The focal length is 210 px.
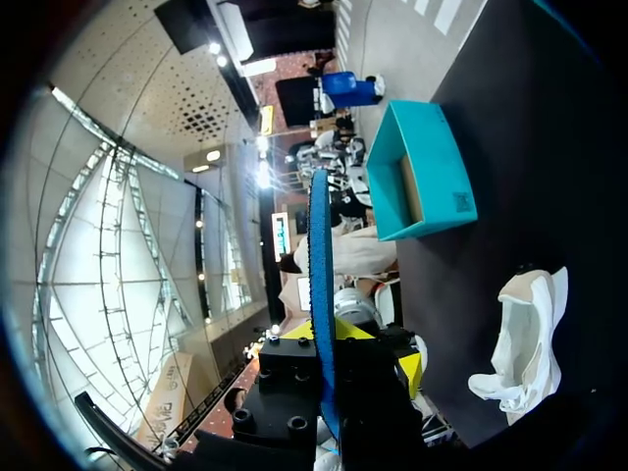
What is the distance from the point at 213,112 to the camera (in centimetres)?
475.1

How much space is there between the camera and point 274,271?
706.7 centimetres

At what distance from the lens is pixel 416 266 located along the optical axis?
28.60 inches

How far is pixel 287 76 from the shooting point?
488.8 centimetres

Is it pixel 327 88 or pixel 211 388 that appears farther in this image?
pixel 211 388

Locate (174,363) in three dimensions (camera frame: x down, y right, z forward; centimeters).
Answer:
(290.3, -365.3, 323.4)

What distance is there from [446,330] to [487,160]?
473 mm

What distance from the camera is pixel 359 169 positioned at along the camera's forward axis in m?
4.320

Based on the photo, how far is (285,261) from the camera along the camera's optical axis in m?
1.763

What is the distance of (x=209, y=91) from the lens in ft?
13.768

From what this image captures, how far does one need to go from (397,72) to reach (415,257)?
2.300 meters

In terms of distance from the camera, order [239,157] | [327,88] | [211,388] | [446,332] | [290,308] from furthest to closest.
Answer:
[290,308], [239,157], [211,388], [327,88], [446,332]

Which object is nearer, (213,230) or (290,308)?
(213,230)

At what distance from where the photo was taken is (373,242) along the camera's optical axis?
5.463ft

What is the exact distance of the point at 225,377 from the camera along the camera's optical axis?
4472 millimetres

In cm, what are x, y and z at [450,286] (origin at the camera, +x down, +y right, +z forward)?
(12.3, 33.8, 48.8)

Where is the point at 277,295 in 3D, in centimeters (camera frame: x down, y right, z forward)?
(196.4, -183.1, 714.3)

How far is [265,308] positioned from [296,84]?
25.375 ft

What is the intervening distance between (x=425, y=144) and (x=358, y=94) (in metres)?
2.813

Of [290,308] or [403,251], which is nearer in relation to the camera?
[403,251]

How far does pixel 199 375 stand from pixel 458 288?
5912mm

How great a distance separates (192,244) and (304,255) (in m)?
5.125

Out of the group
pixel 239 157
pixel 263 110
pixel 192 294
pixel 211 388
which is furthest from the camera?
pixel 239 157
